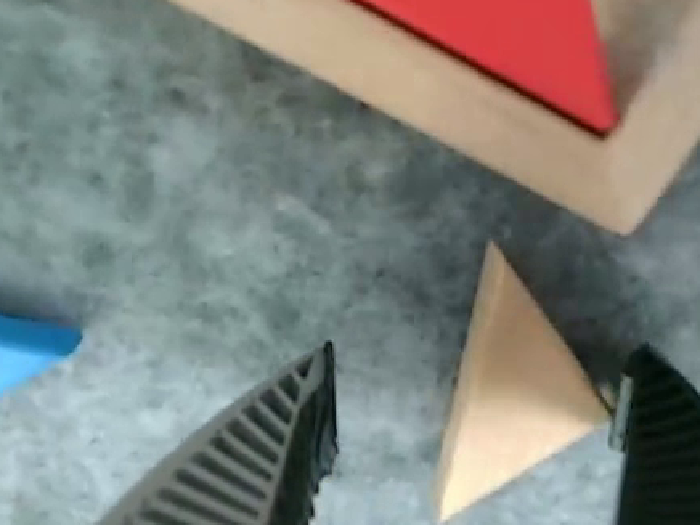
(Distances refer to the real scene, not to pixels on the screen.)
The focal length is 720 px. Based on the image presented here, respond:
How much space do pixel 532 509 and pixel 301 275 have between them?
0.06 metres

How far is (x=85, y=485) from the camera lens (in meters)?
0.14

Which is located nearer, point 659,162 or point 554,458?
point 659,162

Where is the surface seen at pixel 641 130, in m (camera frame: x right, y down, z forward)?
(0.038, -0.017, 0.092)

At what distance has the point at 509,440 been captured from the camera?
0.12 meters

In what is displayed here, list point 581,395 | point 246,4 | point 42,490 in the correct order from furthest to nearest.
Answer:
1. point 42,490
2. point 581,395
3. point 246,4

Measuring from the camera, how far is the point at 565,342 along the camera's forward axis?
12.0 cm

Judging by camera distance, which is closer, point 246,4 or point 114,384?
point 246,4

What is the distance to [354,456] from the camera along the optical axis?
135 millimetres

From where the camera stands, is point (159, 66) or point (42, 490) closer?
point (159, 66)

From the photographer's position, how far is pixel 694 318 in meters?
0.12

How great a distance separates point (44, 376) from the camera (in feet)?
0.45

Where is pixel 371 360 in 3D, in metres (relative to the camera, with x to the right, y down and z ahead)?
(0.004, 0.017, 0.127)

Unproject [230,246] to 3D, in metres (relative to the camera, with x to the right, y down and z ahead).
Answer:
(-0.020, -0.003, 0.123)

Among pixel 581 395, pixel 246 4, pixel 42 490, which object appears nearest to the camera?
pixel 246 4

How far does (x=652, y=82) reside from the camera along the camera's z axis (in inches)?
3.55

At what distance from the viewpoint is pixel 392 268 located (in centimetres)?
12.0

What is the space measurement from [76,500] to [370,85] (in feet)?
0.34

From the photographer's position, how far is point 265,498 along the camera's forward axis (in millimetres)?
92

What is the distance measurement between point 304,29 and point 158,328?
62 mm

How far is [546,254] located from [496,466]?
0.122ft

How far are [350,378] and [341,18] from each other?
0.06 meters
